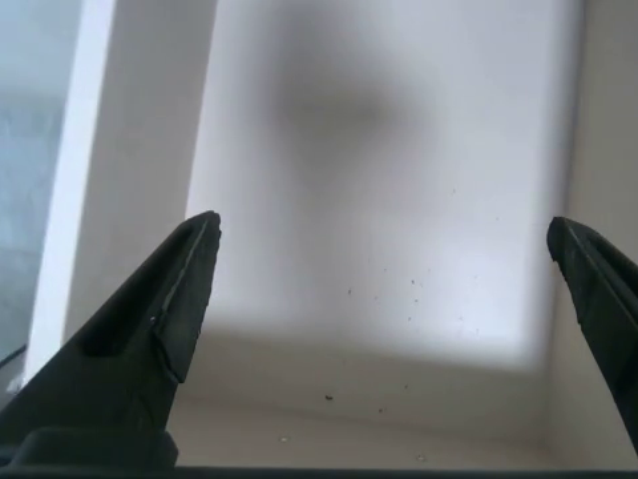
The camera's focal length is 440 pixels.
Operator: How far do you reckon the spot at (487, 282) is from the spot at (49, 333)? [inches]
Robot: I get 11.9 in.
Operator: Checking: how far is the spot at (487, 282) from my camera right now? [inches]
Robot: About 13.7 in.
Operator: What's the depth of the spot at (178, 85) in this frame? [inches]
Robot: Approximately 13.5 in.
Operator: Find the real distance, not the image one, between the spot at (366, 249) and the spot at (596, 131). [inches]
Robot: Looks like 7.5 in.
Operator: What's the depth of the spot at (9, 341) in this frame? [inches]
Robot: 32.5 in.
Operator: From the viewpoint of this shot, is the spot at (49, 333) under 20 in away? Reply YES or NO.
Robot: YES
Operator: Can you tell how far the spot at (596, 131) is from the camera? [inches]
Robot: Maybe 11.7 in.
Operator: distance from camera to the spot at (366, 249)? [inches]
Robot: Roughly 14.1 in.
